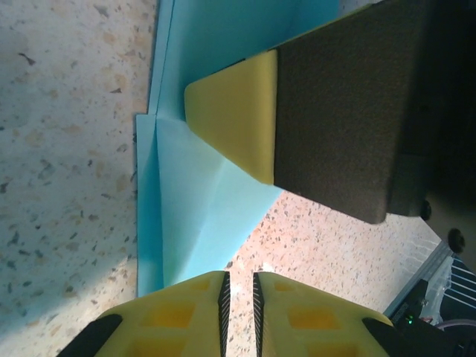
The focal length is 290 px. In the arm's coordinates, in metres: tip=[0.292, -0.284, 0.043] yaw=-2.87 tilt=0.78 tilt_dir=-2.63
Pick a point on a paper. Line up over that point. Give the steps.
Paper: at (193, 193)
Going straight down, the gripper lands at: (186, 245)
Gap right in the picture ≈ 0.005 m
Gap up in the picture ≈ 0.021 m
Picture right, in the arm's axes = (cos(yaw), sin(yaw)) = (cos(-2.87), sin(-2.87)) = (-0.963, -0.268)
Picture up, in the arm's axes = (-sin(yaw), cos(yaw)) = (0.268, -0.963)
Move = gap right × picture right + gap up × picture up = 0.005 × (-0.963, -0.268) + 0.021 × (0.268, -0.963) = (0.001, -0.022) m
New position = tip + move = (0.292, -0.284) + (0.001, -0.022) = (0.293, -0.306) m
Distance to move = √(0.001² + (-0.022)²) = 0.022 m
Lined up before moving (within 0.02 m)? 0.022 ≥ 0.02, so no
